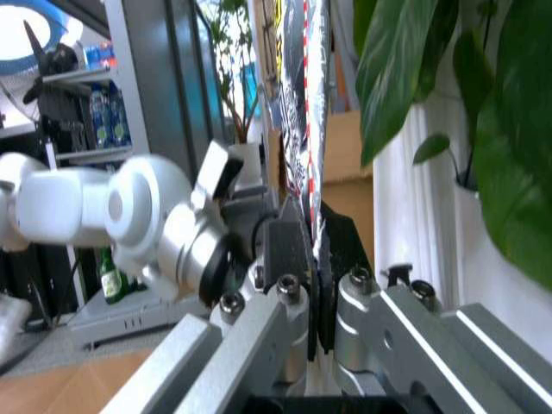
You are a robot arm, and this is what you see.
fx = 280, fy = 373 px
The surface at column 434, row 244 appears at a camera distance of 76.0 cm.
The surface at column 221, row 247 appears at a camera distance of 33.9 cm.
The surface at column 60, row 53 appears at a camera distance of 165.8 cm.
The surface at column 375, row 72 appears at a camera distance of 43.4 cm.
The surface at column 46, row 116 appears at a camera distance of 128.5 cm.
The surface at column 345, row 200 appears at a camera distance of 101.5 cm.
